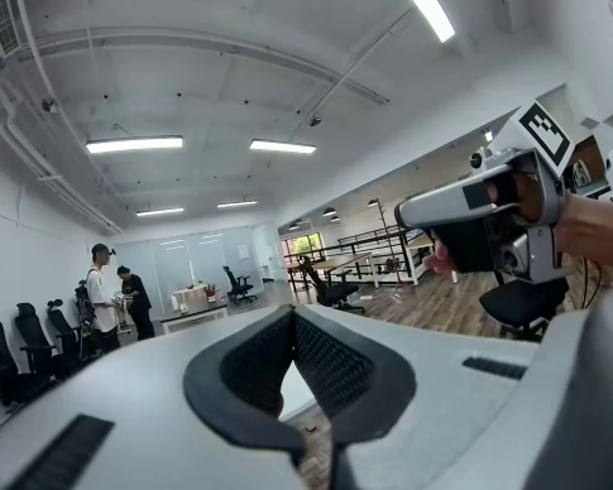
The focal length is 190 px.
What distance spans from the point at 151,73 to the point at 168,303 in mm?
5494

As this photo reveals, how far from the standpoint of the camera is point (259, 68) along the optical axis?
1.826 m

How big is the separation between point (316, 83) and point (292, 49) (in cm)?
95.6

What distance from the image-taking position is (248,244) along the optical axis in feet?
19.944

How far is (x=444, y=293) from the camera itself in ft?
8.174

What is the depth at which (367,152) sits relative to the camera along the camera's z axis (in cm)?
361.2

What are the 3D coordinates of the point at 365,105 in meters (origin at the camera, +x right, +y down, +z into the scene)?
(1.210, -2.672, 3.041)

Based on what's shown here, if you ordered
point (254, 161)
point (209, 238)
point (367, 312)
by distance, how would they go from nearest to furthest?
point (367, 312)
point (254, 161)
point (209, 238)

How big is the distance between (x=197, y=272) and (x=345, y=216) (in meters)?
5.165

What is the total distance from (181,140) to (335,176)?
3466mm

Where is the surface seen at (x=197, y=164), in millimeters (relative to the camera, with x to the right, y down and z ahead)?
(-2554, -1835, 3796)

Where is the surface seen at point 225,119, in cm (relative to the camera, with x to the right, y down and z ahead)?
(-138.1, -213.0, 264.8)

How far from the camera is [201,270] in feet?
17.356

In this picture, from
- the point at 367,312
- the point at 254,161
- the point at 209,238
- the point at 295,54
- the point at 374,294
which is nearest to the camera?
the point at 295,54

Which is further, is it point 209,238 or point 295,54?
point 209,238

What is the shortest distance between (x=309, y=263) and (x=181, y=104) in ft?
10.006

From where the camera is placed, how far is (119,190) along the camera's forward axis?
349.8cm

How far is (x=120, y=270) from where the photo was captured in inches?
102.22

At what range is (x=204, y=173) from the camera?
14.155 ft

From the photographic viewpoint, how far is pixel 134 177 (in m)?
3.299

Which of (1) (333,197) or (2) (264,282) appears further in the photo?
(2) (264,282)

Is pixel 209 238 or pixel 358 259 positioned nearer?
pixel 358 259

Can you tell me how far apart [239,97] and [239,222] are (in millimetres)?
4204
